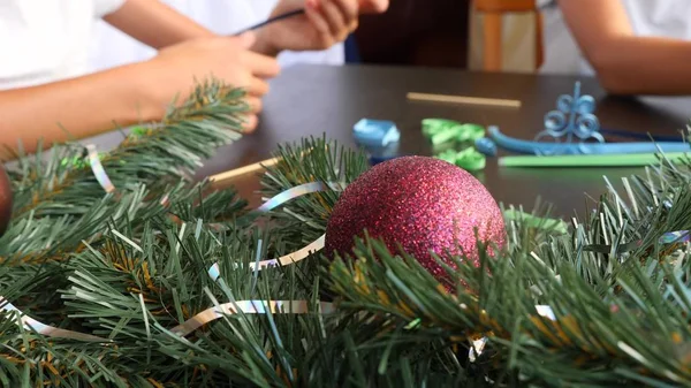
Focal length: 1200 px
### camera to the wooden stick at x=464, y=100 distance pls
I'd say 1.077 m.

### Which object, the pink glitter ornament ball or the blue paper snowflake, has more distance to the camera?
The blue paper snowflake is the farther one.

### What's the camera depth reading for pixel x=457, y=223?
The depth is 0.526 m.

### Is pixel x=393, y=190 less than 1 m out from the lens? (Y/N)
Y

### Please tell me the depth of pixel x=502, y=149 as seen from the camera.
Somewhere near 0.927 m.

